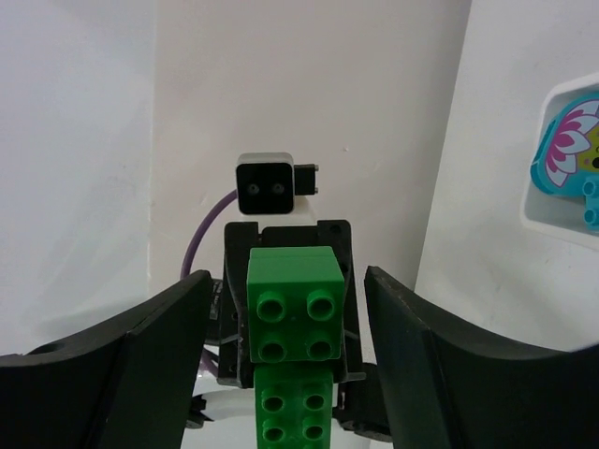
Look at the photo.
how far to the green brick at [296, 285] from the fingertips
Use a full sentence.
Measured from the fingertips, the green brick at [296, 285] is 3.0cm away.

